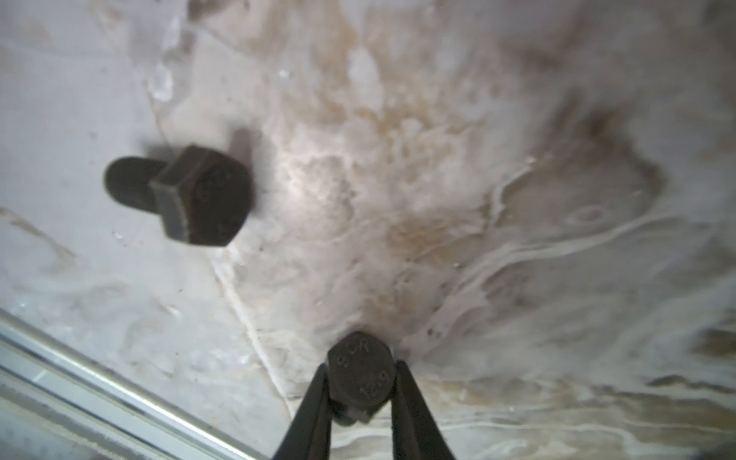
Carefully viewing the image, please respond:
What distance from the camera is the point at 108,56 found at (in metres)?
0.067

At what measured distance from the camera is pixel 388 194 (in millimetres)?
72

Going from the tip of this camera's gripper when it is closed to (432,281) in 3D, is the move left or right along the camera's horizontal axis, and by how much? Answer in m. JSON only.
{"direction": "right", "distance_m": 0.023}

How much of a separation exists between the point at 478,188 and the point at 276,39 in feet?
0.196

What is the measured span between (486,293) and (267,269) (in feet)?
0.233

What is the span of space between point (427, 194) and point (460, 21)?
0.036 metres

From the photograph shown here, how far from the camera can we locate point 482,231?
72mm

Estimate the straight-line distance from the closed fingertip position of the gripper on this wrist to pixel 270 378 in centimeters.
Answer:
4.4

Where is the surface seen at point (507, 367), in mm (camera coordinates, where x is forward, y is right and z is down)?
(90, 50, 45)

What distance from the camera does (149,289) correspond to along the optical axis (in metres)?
0.100

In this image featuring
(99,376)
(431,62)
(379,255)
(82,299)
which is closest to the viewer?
(431,62)

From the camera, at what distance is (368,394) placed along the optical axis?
0.262ft

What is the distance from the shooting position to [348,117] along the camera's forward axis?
0.065m

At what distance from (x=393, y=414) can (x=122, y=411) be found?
0.511 ft

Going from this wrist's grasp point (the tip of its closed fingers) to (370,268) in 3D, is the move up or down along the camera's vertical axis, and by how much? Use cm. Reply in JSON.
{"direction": "up", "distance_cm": 3.9}

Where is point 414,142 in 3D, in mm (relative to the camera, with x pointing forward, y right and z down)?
(65, 13, -20)

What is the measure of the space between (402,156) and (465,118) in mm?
17

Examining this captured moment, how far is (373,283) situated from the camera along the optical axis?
84mm

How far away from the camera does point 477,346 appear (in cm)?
8.9

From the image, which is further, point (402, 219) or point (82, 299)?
point (82, 299)

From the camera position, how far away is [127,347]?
117 mm

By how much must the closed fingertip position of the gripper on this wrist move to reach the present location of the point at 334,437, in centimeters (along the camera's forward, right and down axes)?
(2.8, -1.3, 4.2)

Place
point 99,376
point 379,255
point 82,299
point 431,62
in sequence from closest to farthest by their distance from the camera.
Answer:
point 431,62, point 379,255, point 82,299, point 99,376

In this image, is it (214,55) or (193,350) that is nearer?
(214,55)

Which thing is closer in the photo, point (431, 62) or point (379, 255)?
point (431, 62)

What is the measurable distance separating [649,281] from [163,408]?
20.8 cm

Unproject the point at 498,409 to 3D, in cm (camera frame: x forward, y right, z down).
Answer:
(10.0, 5.2, 6.5)
